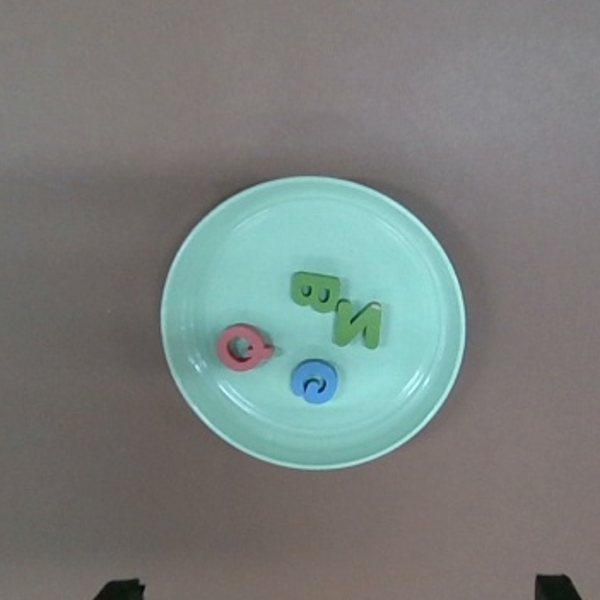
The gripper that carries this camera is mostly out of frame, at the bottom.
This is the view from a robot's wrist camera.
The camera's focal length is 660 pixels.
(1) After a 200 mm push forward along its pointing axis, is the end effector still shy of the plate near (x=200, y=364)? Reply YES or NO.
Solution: YES
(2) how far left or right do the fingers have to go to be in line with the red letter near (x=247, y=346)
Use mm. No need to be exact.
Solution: left: 81 mm
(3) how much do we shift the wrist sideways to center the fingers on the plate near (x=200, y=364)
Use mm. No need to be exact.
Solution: left: 111 mm
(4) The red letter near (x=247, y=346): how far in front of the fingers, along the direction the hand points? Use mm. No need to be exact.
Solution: around 300 mm
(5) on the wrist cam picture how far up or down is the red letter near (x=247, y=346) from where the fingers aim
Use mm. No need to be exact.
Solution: up: 27 mm
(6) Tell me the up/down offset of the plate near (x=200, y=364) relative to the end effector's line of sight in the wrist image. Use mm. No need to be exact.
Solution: up: 15 mm
